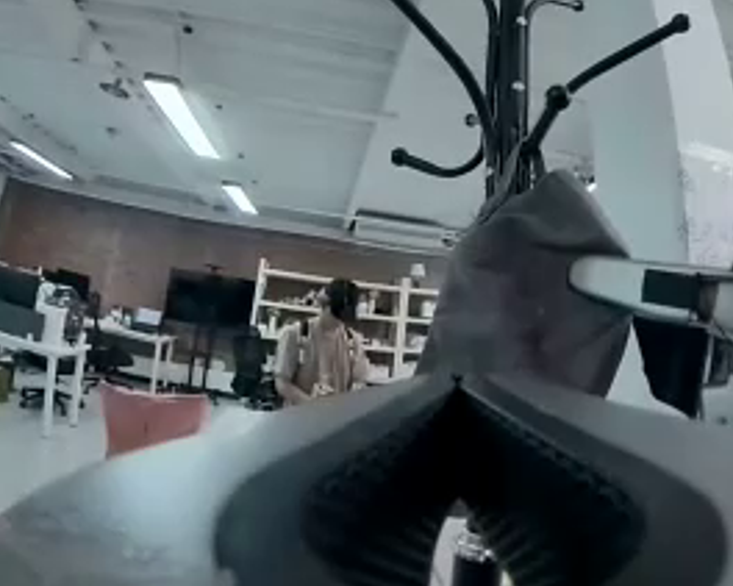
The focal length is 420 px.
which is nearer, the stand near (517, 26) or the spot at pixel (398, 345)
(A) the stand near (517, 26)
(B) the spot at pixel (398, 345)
A
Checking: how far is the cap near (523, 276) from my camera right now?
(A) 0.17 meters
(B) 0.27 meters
B
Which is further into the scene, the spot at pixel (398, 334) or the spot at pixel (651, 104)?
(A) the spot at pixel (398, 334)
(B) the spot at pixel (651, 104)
A
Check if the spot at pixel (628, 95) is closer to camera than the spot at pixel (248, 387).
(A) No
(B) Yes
B
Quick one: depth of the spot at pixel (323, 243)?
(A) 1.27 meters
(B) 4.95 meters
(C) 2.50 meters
B
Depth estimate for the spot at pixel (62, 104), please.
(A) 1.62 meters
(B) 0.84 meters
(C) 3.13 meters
C
